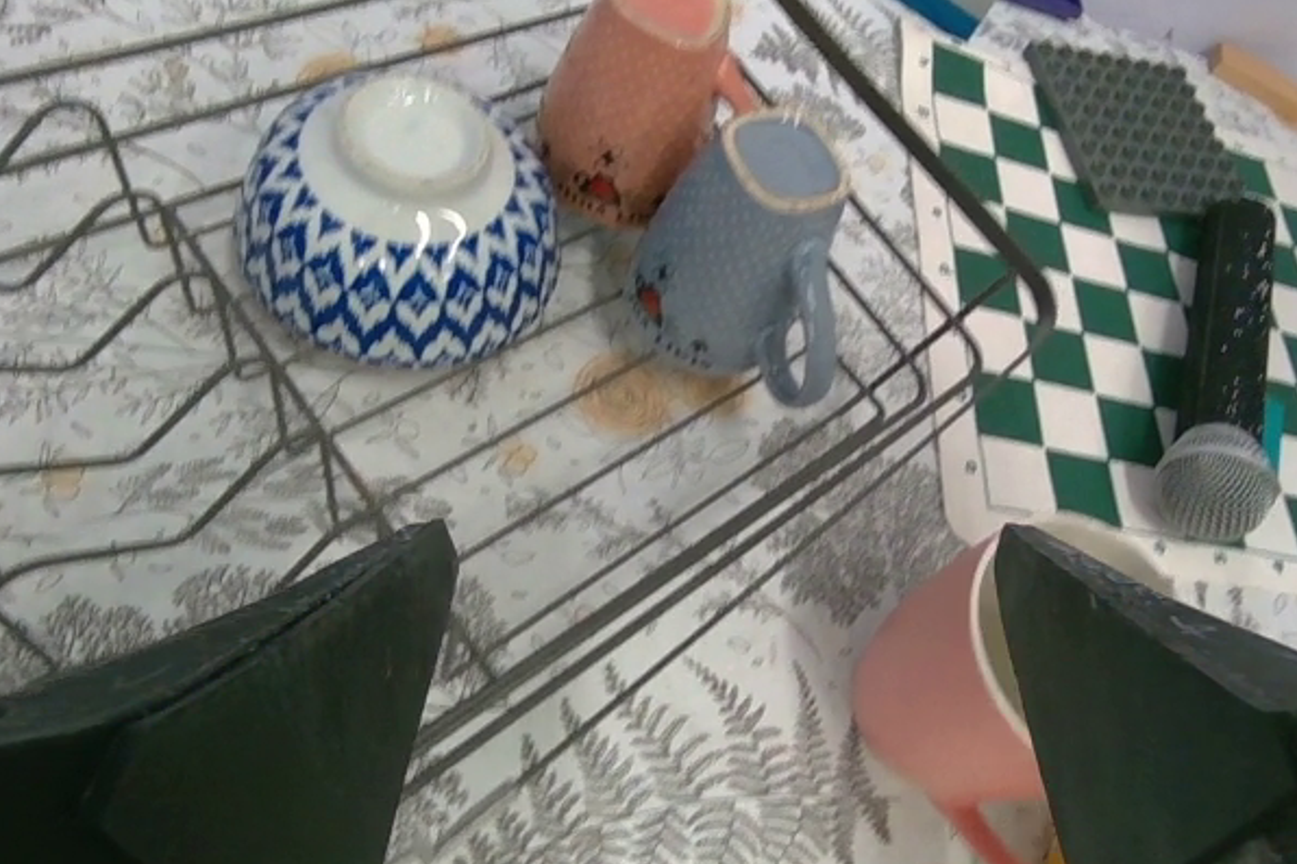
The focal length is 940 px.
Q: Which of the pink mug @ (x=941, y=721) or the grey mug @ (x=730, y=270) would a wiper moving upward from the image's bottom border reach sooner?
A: The pink mug
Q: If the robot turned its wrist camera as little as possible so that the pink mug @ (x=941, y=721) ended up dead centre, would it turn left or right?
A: Right
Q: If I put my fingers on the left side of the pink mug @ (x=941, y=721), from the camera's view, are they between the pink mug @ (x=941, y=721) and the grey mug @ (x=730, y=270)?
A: Yes
